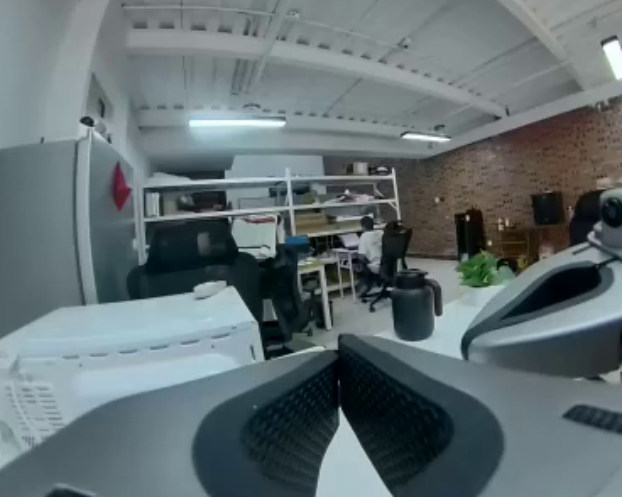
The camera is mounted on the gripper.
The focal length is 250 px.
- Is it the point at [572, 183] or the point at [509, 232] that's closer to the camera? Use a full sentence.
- Of the point at [572, 183] and the point at [509, 232], nearest the camera position is the point at [572, 183].
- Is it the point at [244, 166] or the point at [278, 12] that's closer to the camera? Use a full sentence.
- Of the point at [244, 166] and the point at [278, 12], nearest the camera position is the point at [278, 12].
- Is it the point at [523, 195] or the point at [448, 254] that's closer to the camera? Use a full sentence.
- Of the point at [523, 195] and the point at [448, 254], nearest the camera position is the point at [523, 195].
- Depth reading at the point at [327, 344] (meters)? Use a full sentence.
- The camera is separated from the point at [327, 344] by 2.48 metres.
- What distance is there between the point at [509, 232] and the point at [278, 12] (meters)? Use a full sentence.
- The real-world distance between the point at [509, 232] and the point at [278, 12] is approximately 4.88 metres.
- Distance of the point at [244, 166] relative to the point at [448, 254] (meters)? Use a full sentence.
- The estimated distance from the point at [244, 166] to the point at [448, 254] is 4.67 metres.
